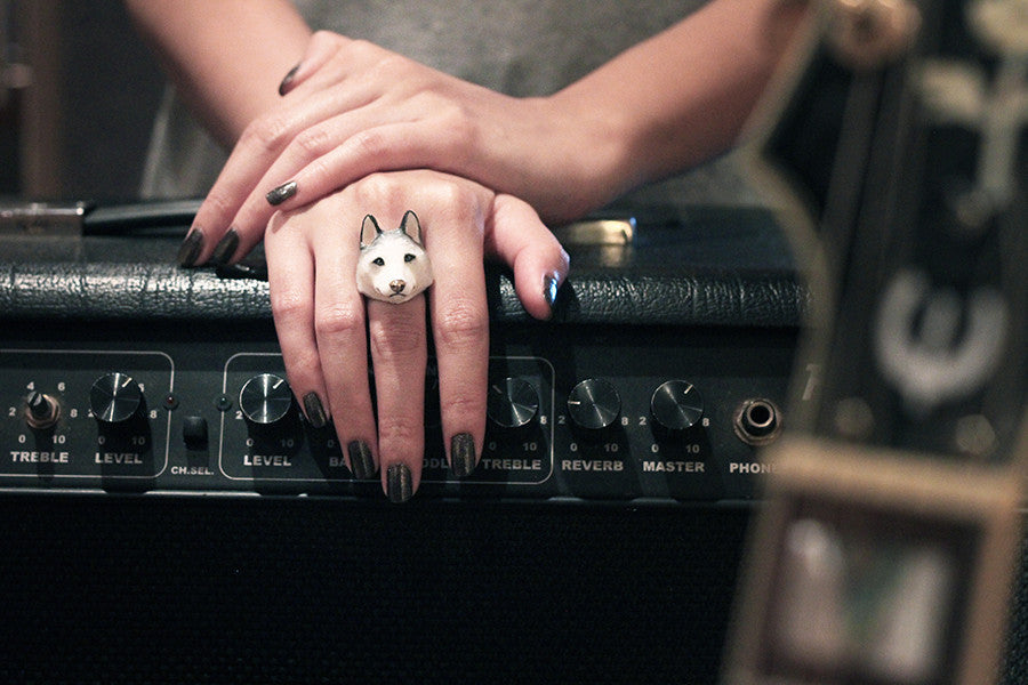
[request] How wide must the gripper open to fit around the husky dog ring near column 393, row 260?
A) 2.3 centimeters B) 5.1 centimeters C) 3.5 centimeters D) 7.6 centimeters
[reply] A
[request] At what distance from the camera does the husky dog ring near column 393, row 260 appear?
A) 33.5 centimeters B) 49.4 centimeters
[reply] B
